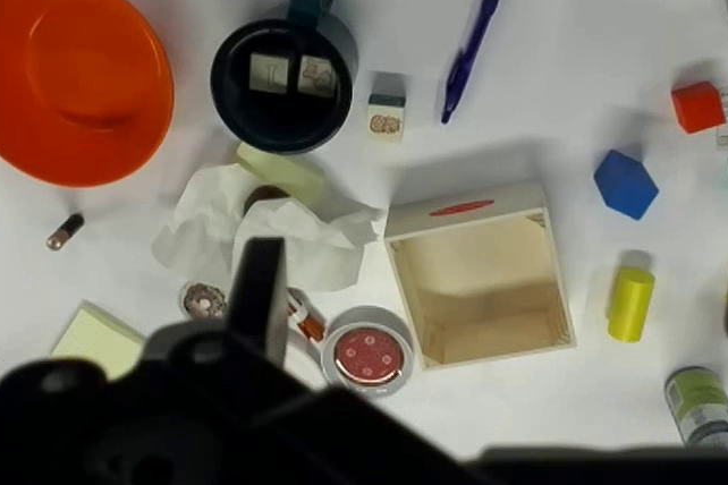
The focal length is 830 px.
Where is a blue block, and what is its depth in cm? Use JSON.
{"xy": [626, 184], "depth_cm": 63.8}
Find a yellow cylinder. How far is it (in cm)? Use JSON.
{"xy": [631, 304], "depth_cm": 71.0}
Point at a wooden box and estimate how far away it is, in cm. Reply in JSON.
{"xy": [480, 278], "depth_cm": 74.5}
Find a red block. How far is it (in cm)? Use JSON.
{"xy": [699, 107], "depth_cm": 63.7}
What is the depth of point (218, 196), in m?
0.72
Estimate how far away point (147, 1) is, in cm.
68.8
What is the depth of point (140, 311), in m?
0.80
